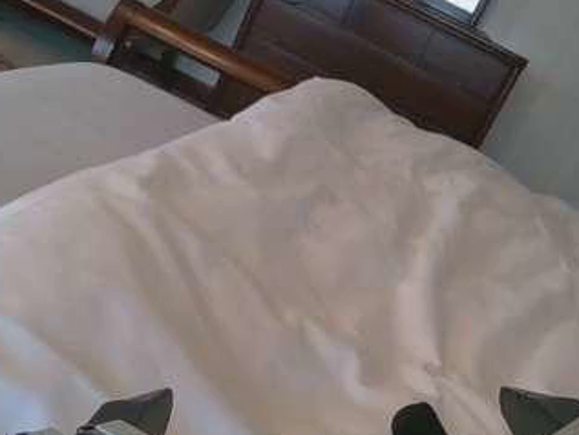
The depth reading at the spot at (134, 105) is 1.414 meters.
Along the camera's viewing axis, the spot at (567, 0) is 3.232 meters out.
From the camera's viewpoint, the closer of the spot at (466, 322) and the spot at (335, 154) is the spot at (466, 322).
